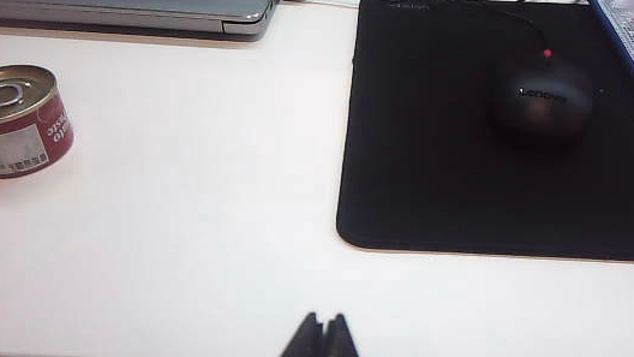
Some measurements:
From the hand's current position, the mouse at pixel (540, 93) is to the right.
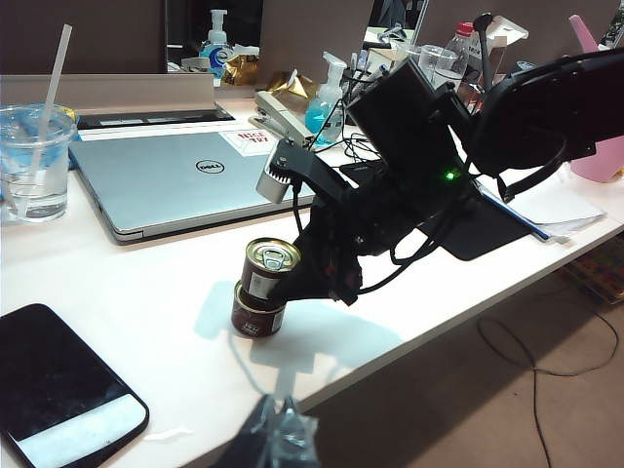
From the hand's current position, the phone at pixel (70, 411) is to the left.
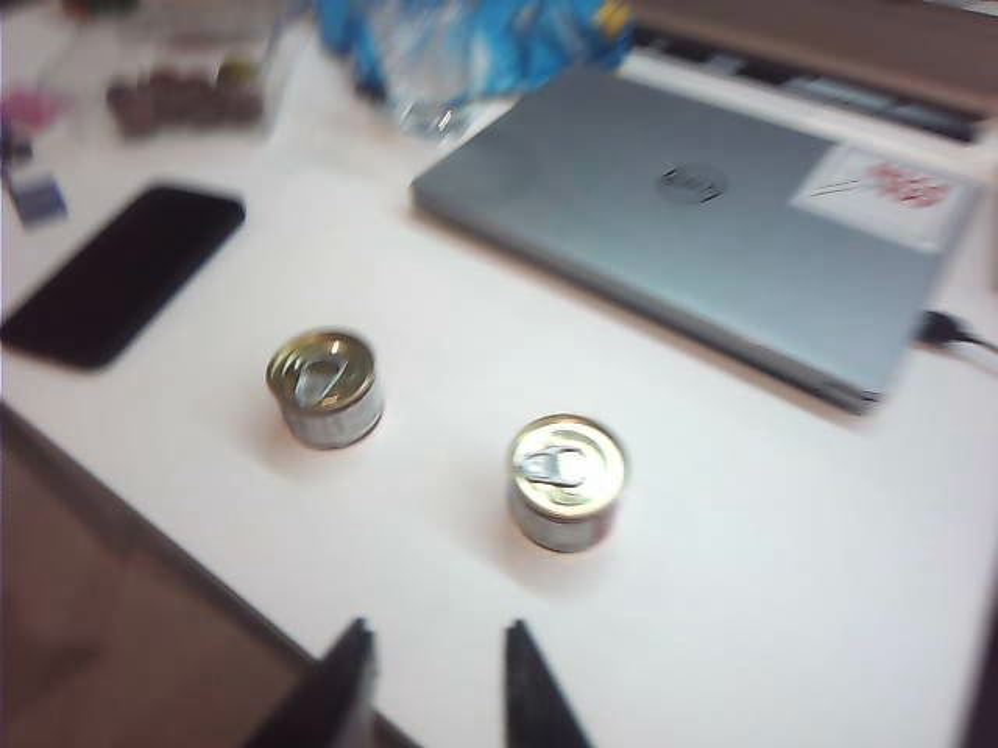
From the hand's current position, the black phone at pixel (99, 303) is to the left.
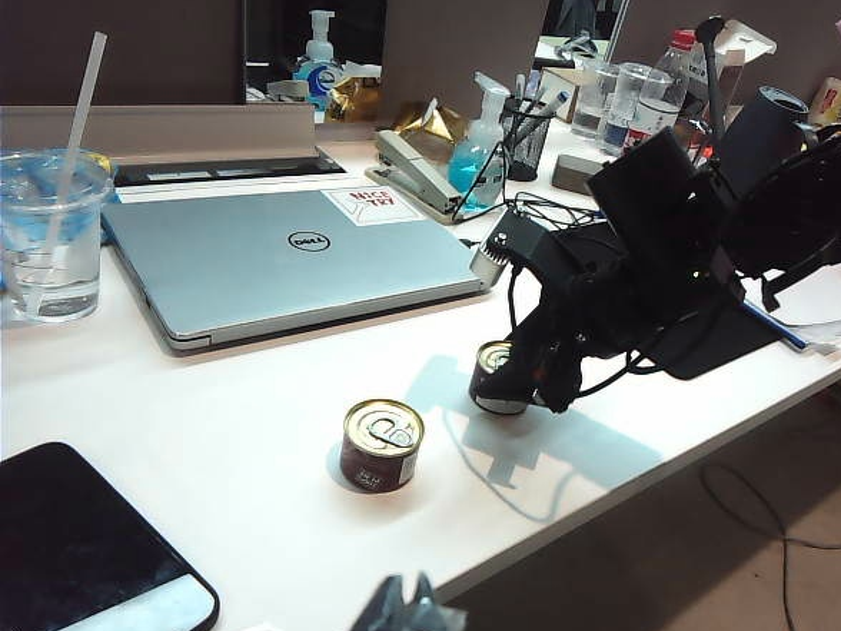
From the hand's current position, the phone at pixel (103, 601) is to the left.
